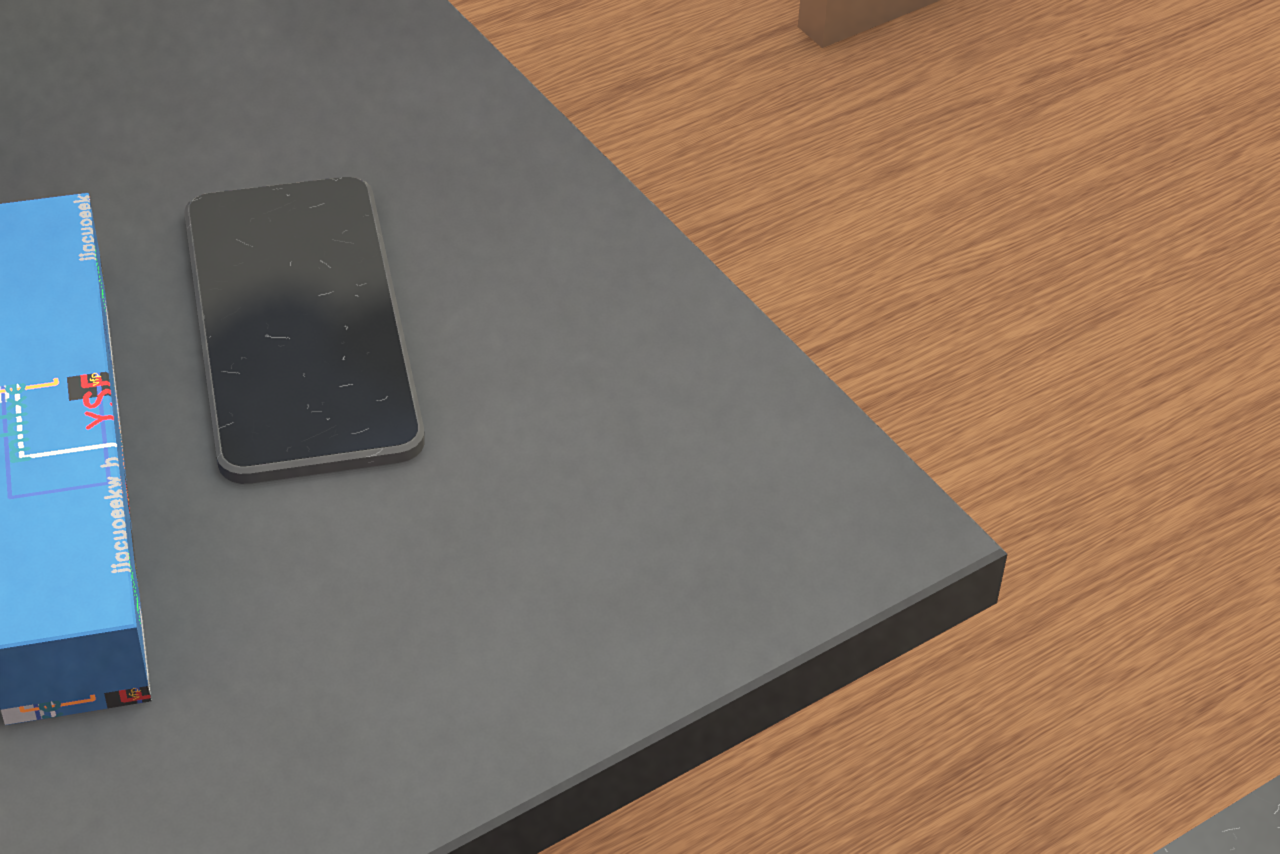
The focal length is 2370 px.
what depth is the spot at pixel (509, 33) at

It's 88.2 in away.

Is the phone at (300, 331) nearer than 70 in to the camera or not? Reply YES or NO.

YES

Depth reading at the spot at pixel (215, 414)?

About 32.0 in.

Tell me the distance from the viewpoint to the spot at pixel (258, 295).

The depth is 33.6 in.

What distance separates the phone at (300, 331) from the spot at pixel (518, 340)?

Straight line: 3.1 in.

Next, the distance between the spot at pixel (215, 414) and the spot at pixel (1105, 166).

That's roughly 57.1 in.

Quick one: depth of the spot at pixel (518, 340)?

That's 33.6 in.

